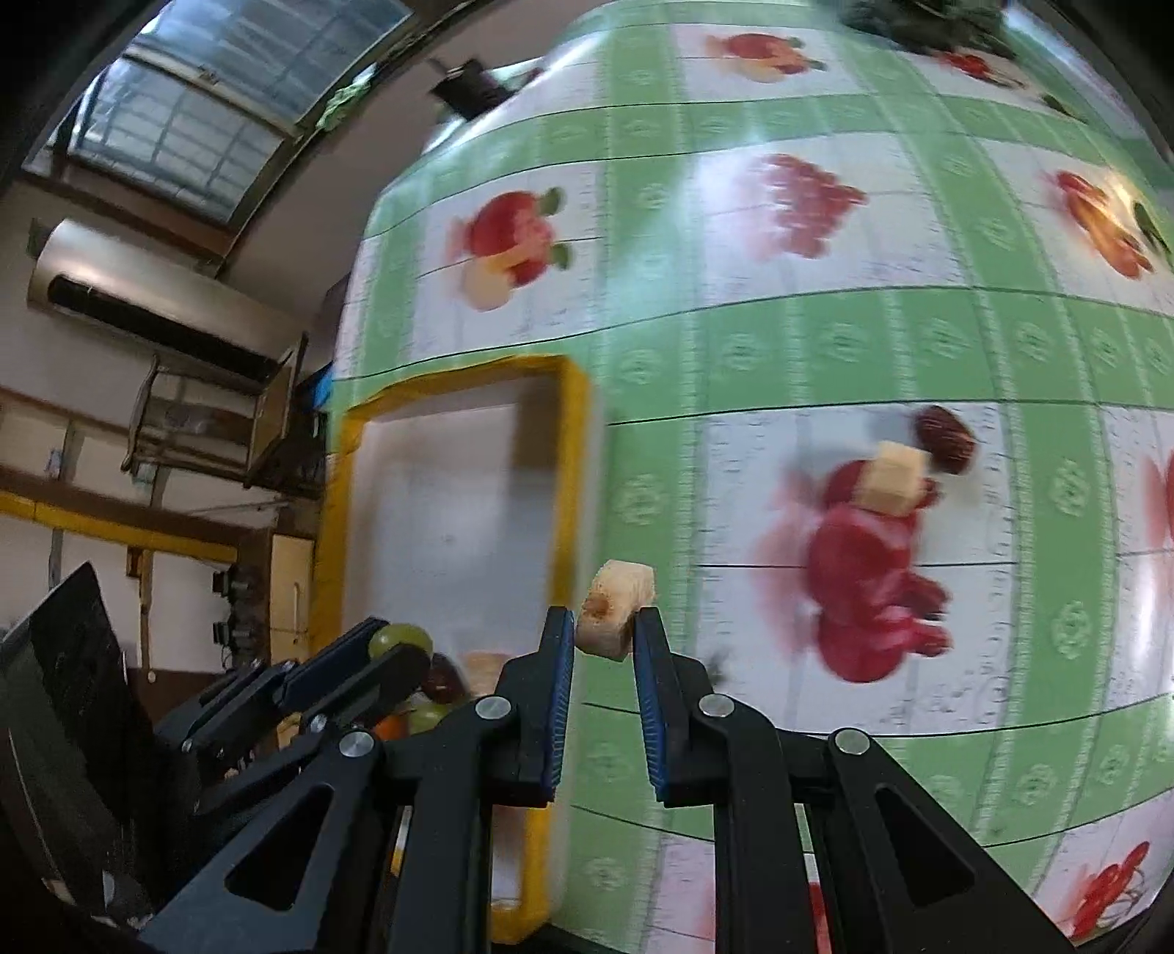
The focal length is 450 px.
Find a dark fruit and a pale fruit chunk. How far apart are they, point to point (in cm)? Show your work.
Dark fruit: at (943, 435), depth ≈ 13.2 cm
Pale fruit chunk: at (621, 588), depth ≈ 11.8 cm
Offset across the image ≈ 13.3 cm
Depth offset = 13.2 - 11.8 = 1.4 cm
Straight-line distance = sqrt(offset across the image^2 + depth offset^2) = sqrt(13.3^2 + 1.4^2) = 13.4 cm
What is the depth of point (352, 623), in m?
0.27
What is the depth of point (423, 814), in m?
0.05
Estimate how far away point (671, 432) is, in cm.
20.6
